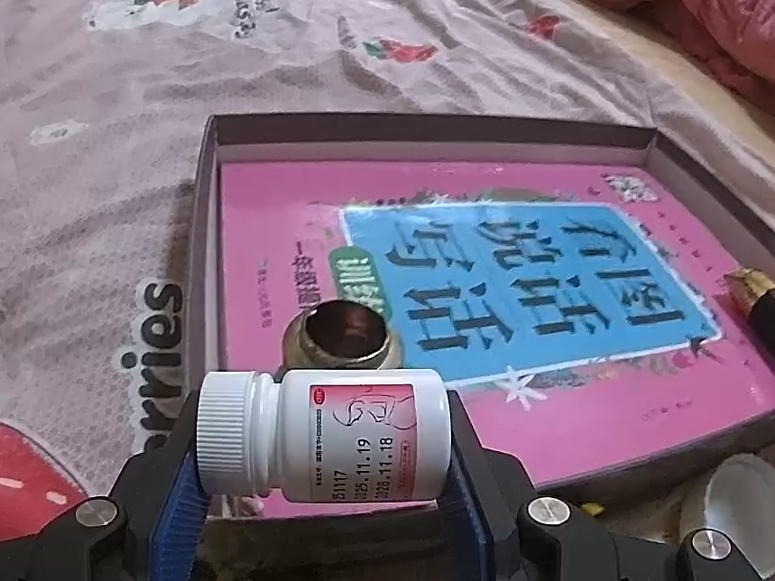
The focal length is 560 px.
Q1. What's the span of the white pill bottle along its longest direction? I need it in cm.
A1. about 4.5 centimetres

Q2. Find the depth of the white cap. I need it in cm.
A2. about 9.4 centimetres

